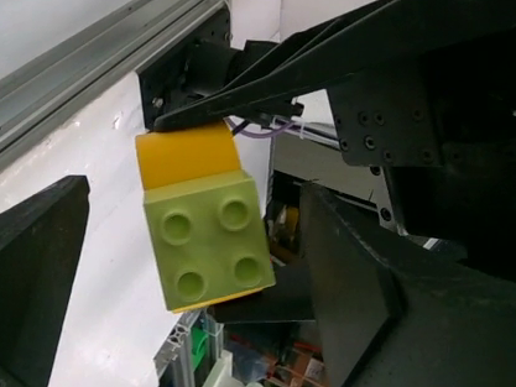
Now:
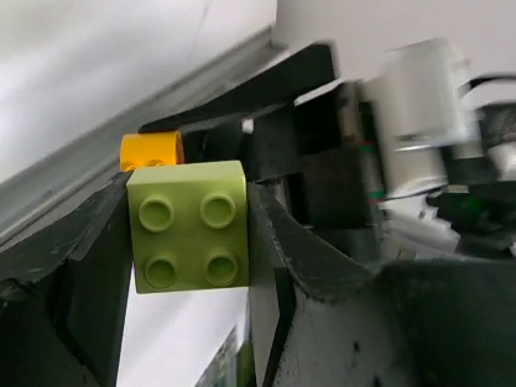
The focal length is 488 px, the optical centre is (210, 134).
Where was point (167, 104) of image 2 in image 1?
[141, 19]
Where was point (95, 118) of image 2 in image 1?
[49, 37]
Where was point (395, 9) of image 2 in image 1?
out of view
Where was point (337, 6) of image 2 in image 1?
out of view
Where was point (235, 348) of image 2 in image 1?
hidden
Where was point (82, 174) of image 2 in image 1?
[38, 107]
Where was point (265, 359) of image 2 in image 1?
on the gripper
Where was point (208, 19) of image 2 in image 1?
out of view
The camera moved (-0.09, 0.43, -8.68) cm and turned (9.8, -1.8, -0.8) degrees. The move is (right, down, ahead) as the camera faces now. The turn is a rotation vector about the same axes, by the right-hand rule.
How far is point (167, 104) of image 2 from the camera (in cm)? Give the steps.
In image 1: (141, 19)
Lens distortion: small
With the camera's turn undone = (141, 19) rotated by (-9.8, 1.8, 0.8) degrees = (159, 104)
Disparity in x = 159 - 167 = -8 px, too small to triangulate
Estimated depth ≈ 60.7 cm
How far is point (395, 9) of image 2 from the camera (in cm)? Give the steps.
In image 1: out of view, so can't triangulate
Estimated depth ≈ 75.6 cm
